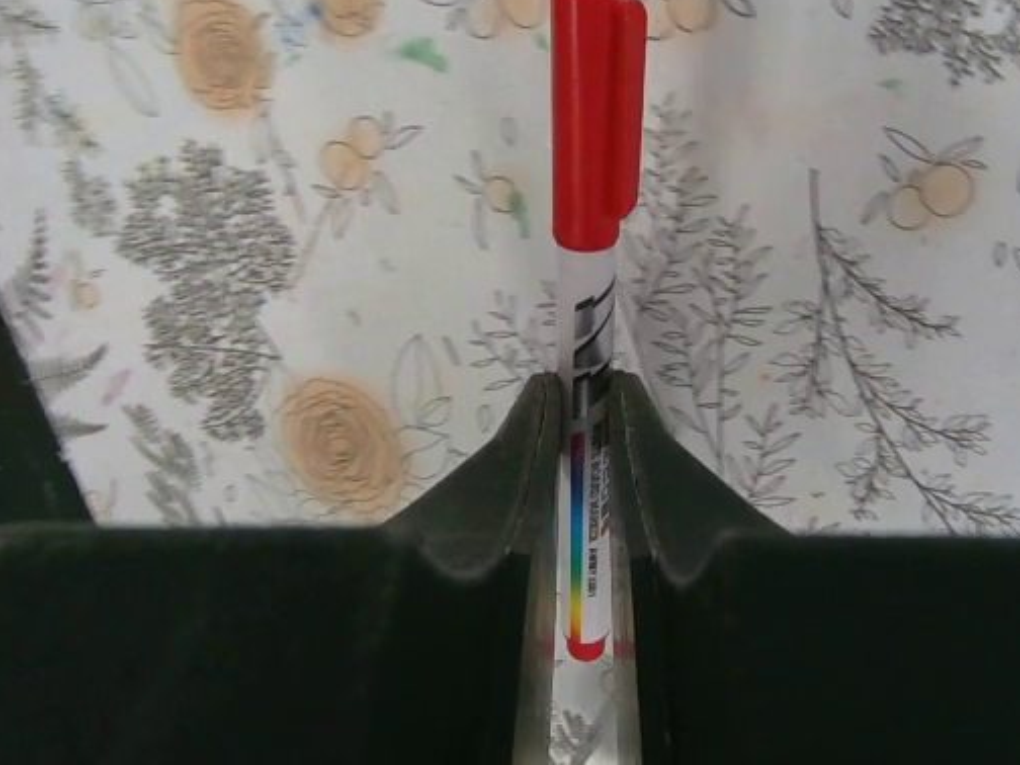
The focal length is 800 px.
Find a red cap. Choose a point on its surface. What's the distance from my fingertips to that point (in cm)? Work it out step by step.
Where the fingertips would meet: at (588, 390), depth ≈ 14.9 cm
Red cap: at (598, 17), depth ≈ 10.7 cm
Forward = object depth - fingertip depth = 10.7 - 14.9 = -4.2 cm
Right of the fingertips ≈ 0.2 cm
Down from the fingertips ≈ -5.6 cm
Straight-line distance = sqrt(forward^2 + right^2 + down^2) = sqrt((-4.2)^2 + 0.2^2 + (-5.6)^2) = 7.0 cm
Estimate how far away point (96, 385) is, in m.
0.242
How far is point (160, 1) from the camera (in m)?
0.197
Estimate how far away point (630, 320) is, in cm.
18.0
